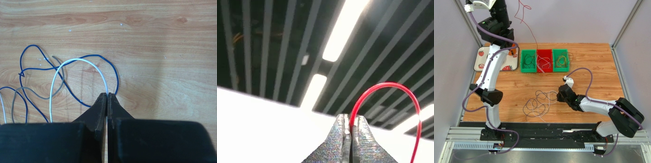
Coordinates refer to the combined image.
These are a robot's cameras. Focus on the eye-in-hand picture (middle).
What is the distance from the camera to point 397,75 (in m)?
3.174

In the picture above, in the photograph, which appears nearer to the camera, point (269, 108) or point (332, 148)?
point (332, 148)

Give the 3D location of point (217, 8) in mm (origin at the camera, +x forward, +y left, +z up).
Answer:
(2891, 980, 663)

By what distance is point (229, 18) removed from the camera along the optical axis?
108.69 inches

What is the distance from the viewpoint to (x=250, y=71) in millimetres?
3562

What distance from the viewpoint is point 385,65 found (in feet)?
10.003

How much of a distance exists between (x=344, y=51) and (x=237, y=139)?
235.3 cm

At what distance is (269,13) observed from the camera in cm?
261.1

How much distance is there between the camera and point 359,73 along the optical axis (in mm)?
3303

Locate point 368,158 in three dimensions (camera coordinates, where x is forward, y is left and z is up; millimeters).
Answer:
(92, -13, -23)

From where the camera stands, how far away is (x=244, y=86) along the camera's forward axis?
3979mm

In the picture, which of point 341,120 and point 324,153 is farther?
point 341,120

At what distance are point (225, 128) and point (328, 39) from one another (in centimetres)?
220.5

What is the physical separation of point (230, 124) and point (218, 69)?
3.464 metres

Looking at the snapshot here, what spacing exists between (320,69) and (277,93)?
0.878 m

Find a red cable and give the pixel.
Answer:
(387,84)

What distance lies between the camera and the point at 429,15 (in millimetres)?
2290

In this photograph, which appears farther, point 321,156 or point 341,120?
point 341,120
